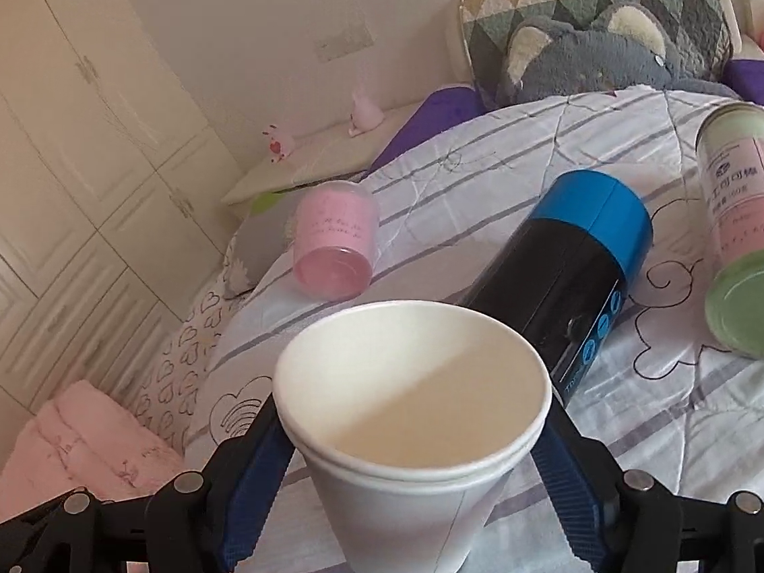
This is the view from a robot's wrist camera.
The estimated length of the pink jar at (337,220) is 9 cm.
The distance between the lens and the green-lidded can is 11 cm.
